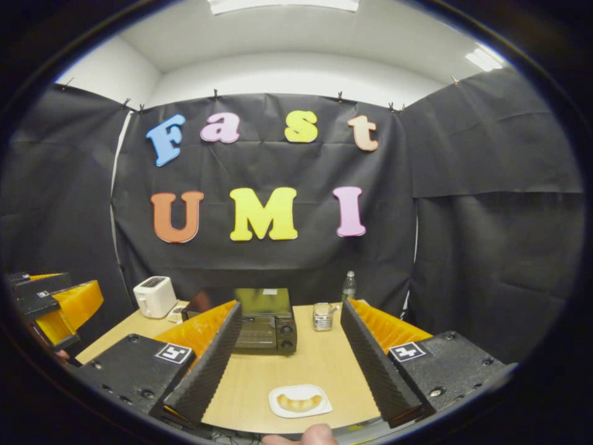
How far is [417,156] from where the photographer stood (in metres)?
1.085

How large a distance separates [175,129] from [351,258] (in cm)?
134.2

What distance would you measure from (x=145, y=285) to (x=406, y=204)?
1.539m

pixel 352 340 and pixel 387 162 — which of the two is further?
pixel 387 162

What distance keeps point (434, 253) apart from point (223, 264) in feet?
3.907

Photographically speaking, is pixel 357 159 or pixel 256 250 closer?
pixel 256 250

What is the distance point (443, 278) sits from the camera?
829 millimetres

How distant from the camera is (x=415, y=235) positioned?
1129 millimetres

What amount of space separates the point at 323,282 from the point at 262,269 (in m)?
0.349

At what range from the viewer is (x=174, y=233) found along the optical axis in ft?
2.925

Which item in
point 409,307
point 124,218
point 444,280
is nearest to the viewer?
point 124,218

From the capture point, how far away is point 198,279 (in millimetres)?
922

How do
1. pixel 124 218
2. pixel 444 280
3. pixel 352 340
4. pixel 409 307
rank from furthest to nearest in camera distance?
1. pixel 409 307
2. pixel 444 280
3. pixel 124 218
4. pixel 352 340

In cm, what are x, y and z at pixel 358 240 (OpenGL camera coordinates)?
(35.8, -11.7, -109.9)

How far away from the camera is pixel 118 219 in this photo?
712 millimetres

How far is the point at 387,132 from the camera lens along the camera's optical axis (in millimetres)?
1168

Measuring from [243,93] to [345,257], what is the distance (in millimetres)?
1359

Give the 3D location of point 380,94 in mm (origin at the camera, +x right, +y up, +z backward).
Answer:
(727, 1234, -1229)

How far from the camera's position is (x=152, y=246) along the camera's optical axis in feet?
2.690

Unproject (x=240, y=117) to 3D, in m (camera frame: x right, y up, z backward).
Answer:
(-0.334, 0.737, -1.025)

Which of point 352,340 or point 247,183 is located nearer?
point 352,340

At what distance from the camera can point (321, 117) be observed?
44.24 inches

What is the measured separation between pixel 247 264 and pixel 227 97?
3.952ft
